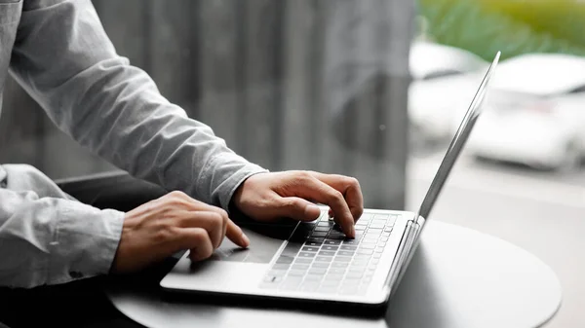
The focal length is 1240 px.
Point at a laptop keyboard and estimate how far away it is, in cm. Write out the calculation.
Position in the image: (331, 256)
Endpoints: (260, 285), (391, 232)
Size in the image = √((391 − 260)² + (285 − 232)²) = 141 px
Actual size ≈ 14.3 cm
Distance = focal length × actual size / size in the image = 1240 × 14.3 / 141 = 125.8 cm
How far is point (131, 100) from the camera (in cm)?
153.9
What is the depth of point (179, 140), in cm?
150.0
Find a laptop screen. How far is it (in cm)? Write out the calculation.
Position in the image: (446, 168)
Endpoints: (393, 291), (498, 52)
Size in the image = √((498 − 393)² + (291 − 52)²) = 261 px
Actual size ≈ 26.2 cm
Distance = focal length × actual size / size in the image = 1240 × 26.2 / 261 = 124.5 cm
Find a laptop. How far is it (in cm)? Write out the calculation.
Position in the image: (324, 247)
Endpoints: (163, 288), (479, 113)
Size in the image = √((479 − 163)² + (288 − 113)²) = 361 px
Actual size ≈ 36.2 cm
Distance = focal length × actual size / size in the image = 1240 × 36.2 / 361 = 124.3 cm
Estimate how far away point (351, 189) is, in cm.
138.4
